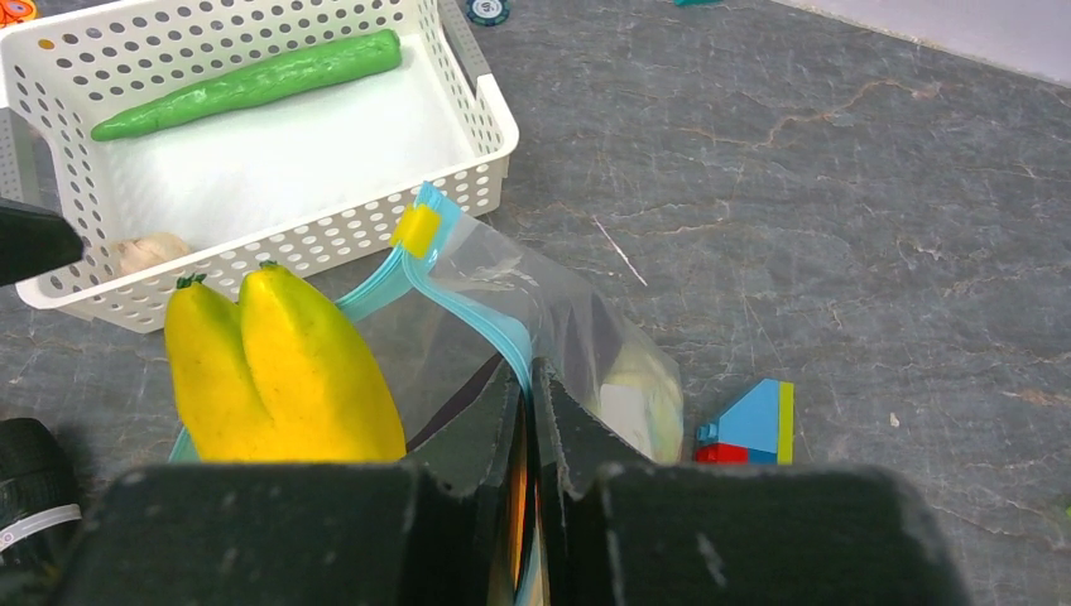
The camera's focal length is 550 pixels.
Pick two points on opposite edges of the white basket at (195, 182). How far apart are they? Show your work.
Actual size ~ 30.4 cm
Edges: (56, 172), (517, 137)
Size in pixels = sqrt((517 - 56)**2 + (172 - 137)**2) = 462 px
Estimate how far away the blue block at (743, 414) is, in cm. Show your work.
Actual size ~ 3.5 cm
Edges: (724, 413), (778, 416)
Size in pixels = sqrt((778 - 724)**2 + (416 - 413)**2) = 54 px
Depth = focal length * actual size / size in pixels = 550 * 3.5 / 54 = 35.6 cm
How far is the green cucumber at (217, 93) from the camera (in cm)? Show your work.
Actual size ~ 23.5 cm
Edges: (94, 127), (400, 45)
Size in pixels = sqrt((400 - 94)**2 + (127 - 45)**2) = 317 px
Depth = focal length * actual size / size in pixels = 550 * 23.5 / 317 = 40.8 cm
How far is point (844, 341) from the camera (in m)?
0.405
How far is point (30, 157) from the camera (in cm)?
33.1
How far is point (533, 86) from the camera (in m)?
0.467
